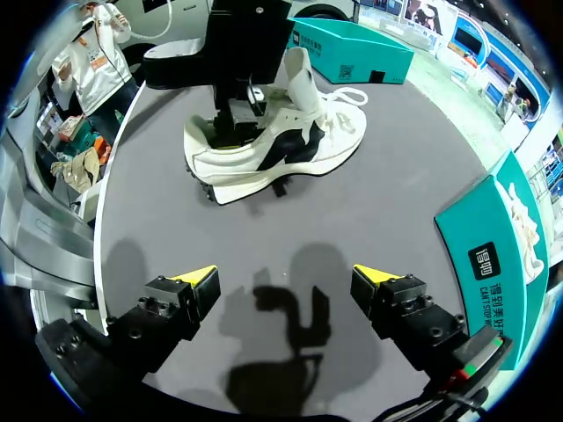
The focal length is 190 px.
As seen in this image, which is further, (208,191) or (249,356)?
(208,191)

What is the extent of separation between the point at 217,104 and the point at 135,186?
28.3 cm

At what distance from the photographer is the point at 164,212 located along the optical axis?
0.848ft

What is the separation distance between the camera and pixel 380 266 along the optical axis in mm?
218

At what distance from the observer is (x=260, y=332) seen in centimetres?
18.6

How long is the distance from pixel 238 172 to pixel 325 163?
126 millimetres

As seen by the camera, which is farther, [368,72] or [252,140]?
[368,72]

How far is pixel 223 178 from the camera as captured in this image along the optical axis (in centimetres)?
22.6

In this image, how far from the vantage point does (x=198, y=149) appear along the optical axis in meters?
0.19

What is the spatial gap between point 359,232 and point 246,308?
0.585ft

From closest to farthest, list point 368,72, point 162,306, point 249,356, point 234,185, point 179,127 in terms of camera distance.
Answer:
1. point 162,306
2. point 249,356
3. point 234,185
4. point 179,127
5. point 368,72

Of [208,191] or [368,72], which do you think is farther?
[368,72]

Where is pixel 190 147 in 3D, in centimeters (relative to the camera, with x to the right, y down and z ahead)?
(-10.9, -6.3, 18.8)

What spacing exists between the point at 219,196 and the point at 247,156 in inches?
3.29

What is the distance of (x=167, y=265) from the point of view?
221mm

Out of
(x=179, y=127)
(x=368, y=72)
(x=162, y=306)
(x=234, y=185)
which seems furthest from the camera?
(x=368, y=72)

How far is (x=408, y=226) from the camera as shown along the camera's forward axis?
0.790 ft

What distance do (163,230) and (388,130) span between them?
46.2 centimetres

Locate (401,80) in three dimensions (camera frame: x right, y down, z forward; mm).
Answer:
(383, -403, 429)

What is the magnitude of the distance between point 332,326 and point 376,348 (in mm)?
77

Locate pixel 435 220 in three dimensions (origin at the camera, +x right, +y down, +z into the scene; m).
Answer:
(0.253, 0.030, 0.238)

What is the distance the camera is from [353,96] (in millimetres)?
386

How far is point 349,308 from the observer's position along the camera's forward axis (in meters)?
0.20
